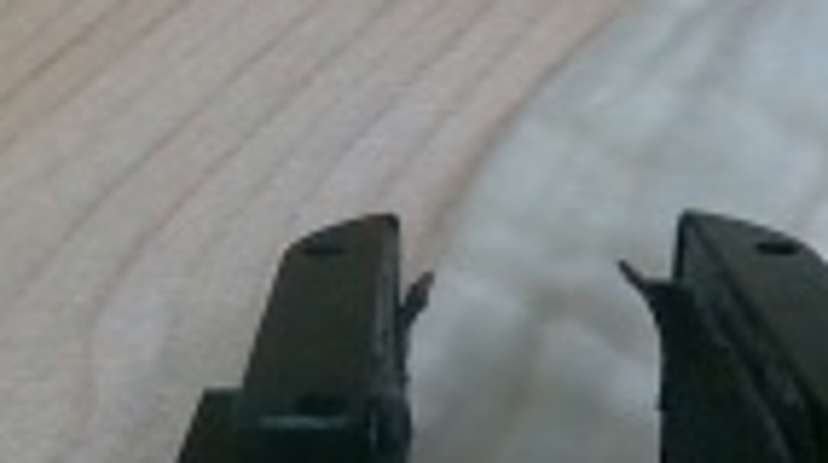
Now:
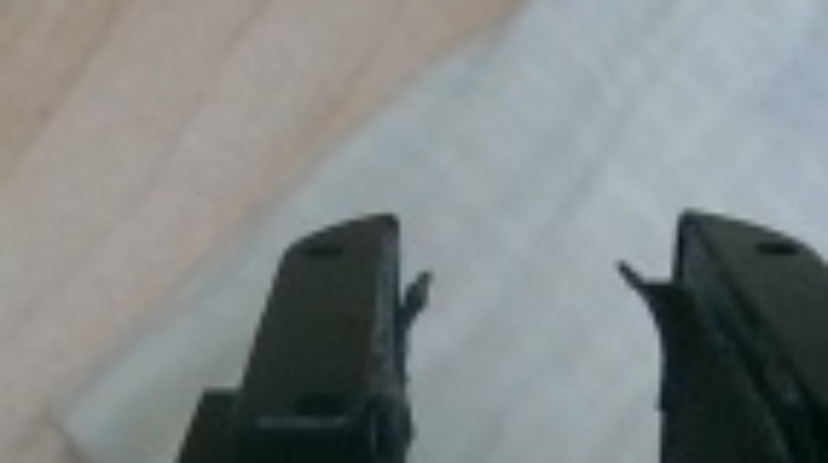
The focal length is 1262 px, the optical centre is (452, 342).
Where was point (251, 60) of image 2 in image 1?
hidden
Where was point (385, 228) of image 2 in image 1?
on the gripper
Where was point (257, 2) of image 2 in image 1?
hidden
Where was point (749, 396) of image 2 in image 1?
on the gripper
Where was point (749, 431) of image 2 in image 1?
on the gripper
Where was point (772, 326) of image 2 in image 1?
on the gripper
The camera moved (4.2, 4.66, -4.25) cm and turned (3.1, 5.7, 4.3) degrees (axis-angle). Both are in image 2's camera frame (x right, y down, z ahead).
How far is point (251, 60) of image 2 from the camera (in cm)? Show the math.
Same point in image 1: hidden, so can't triangulate
Estimated depth ≈ 16.8 cm
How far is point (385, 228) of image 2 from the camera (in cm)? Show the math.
Same point in image 1: it moves with the camera, so can't triangulate
Estimated depth ≈ 10.7 cm
